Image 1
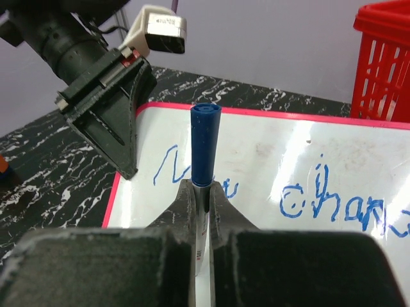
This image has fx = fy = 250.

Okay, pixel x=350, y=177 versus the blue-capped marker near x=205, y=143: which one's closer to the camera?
the blue-capped marker near x=205, y=143
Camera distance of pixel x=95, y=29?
271 mm
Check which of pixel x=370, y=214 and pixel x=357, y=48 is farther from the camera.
pixel x=357, y=48
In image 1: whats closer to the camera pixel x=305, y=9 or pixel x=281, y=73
pixel x=305, y=9
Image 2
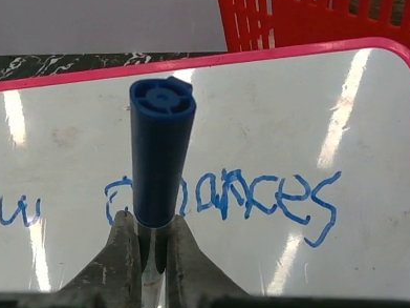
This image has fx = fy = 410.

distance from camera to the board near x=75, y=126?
238 mm
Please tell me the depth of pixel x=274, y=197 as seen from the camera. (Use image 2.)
234 mm
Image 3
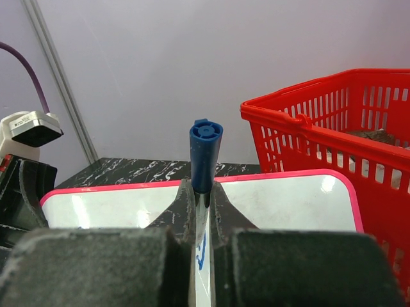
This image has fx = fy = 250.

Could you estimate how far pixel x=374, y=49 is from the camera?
501 mm
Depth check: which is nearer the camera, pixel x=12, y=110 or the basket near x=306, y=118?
the basket near x=306, y=118
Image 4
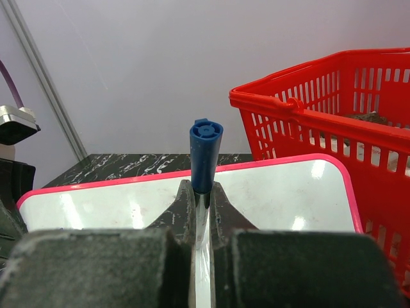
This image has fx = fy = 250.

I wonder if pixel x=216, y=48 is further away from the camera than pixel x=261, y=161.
yes
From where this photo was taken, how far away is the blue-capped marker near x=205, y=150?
99 mm
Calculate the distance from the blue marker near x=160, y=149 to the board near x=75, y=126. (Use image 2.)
173 mm
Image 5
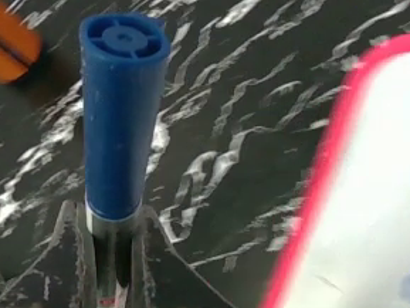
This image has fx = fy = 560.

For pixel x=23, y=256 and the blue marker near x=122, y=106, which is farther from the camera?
pixel x=23, y=256
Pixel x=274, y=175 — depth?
384 mm
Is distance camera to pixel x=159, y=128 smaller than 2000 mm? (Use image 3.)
yes
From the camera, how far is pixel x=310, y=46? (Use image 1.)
569 mm
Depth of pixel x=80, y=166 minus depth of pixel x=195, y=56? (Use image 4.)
246 mm
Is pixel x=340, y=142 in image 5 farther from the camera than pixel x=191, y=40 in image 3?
no
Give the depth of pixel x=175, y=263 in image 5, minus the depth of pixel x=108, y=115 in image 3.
-766 mm
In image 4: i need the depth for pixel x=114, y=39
681 mm
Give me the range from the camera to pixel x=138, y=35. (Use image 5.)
76 mm
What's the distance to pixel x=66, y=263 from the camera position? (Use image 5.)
100 mm
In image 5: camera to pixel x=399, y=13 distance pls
396 mm
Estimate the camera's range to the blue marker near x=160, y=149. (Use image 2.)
79 mm
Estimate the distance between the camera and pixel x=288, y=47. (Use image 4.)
548 mm
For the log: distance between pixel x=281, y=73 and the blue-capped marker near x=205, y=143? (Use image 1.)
609 mm
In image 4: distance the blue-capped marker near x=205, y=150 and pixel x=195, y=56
587 mm
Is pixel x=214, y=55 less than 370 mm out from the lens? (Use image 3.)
no
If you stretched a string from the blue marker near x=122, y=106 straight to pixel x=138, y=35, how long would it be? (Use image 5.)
10 mm
